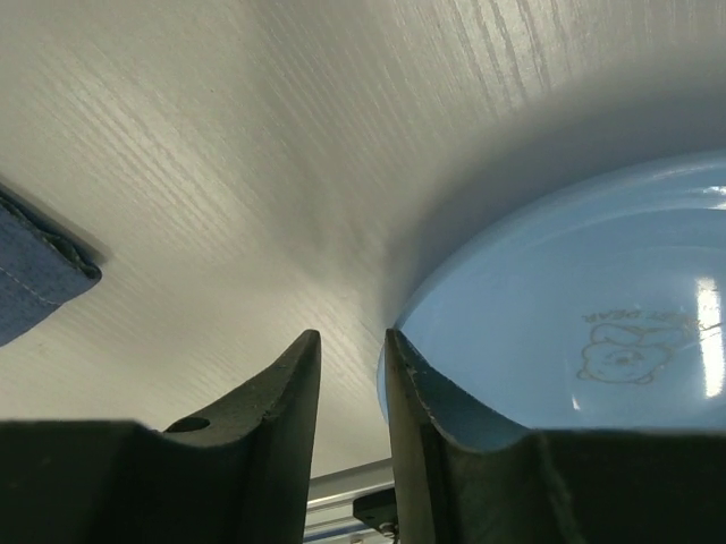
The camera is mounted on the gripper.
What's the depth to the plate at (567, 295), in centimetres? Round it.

16 cm

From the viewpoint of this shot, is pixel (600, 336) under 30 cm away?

Yes

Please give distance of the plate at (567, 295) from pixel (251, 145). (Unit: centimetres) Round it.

12 cm

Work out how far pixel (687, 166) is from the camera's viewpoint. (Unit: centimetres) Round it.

13 cm

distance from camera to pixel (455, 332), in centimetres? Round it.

18 cm

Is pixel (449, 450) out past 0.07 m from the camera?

No

